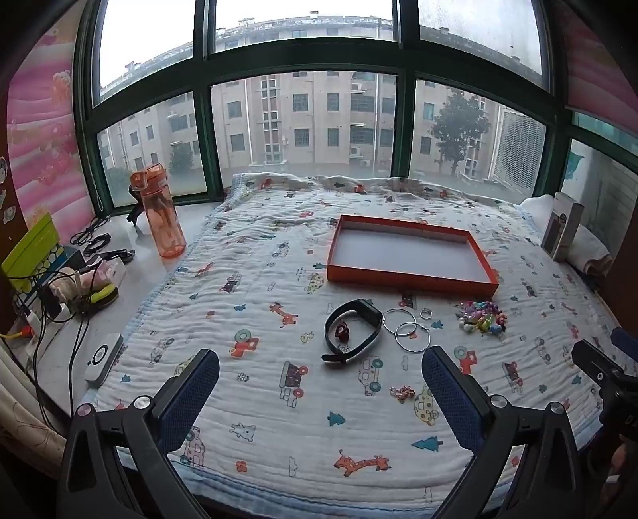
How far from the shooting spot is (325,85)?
0.545 metres

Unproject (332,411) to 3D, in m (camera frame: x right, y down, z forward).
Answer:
(0.014, 0.140, 0.230)

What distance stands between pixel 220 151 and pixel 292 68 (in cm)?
35.6

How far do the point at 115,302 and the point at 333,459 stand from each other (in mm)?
496

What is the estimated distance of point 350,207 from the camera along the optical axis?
61.5 cm

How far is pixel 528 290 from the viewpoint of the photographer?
361 mm

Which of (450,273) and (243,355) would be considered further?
(450,273)

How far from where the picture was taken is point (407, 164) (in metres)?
0.654

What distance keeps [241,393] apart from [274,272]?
0.731ft

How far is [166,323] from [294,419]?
0.819 ft

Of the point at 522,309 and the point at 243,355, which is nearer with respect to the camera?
the point at 243,355

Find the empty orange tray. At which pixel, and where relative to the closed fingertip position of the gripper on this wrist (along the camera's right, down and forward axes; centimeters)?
[410, 282], offset (14.4, -2.8, 23.8)

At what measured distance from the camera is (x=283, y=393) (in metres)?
0.248

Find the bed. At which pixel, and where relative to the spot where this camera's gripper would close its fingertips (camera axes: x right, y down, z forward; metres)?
[278, 419], offset (-0.042, 0.112, 0.090)

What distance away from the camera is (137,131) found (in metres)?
0.599

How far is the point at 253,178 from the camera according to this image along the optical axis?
0.691 metres

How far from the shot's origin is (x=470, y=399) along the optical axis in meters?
0.064

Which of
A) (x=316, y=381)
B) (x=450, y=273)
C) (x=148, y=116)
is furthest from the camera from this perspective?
(x=148, y=116)

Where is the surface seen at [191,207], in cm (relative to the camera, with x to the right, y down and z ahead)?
(-44.1, -24.4, 74.0)
